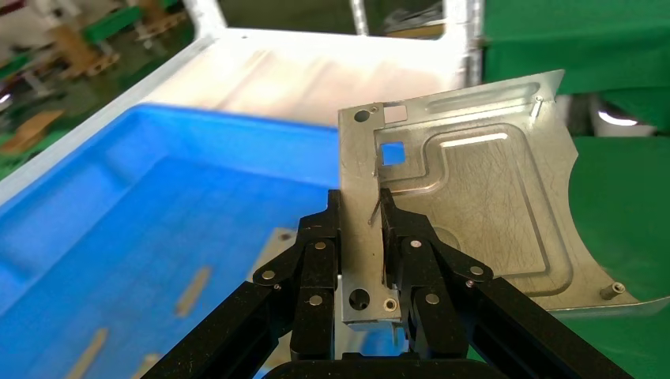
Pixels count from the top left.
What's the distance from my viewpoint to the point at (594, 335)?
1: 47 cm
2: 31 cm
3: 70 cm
1

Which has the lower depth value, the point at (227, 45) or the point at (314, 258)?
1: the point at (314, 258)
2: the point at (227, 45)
1

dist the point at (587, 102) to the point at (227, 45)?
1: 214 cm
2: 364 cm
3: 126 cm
3

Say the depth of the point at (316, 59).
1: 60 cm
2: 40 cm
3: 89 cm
1

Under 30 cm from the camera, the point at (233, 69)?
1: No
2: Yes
1

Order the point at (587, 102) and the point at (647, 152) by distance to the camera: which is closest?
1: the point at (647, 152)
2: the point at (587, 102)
1

